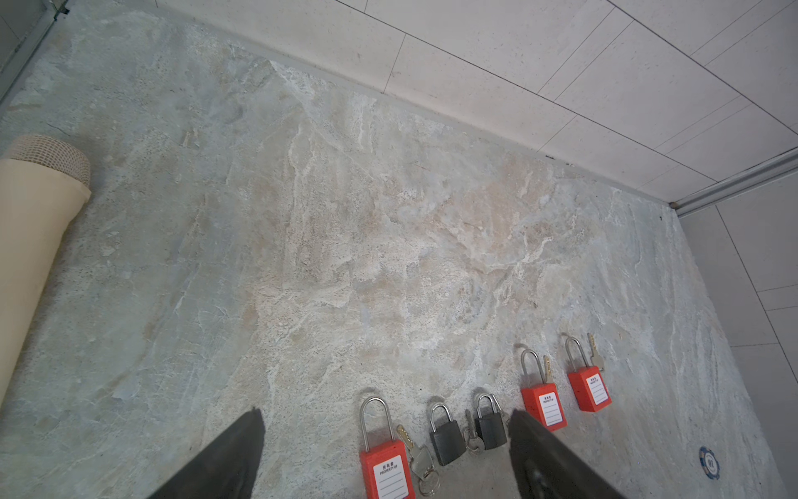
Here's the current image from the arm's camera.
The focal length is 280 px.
Q1. Tell me the x, y, z offset in inches from the gripper's fingertips to the white label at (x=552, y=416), along camera axes x right, y down, z forward.
A1. (7.8, 4.6, 9.2)

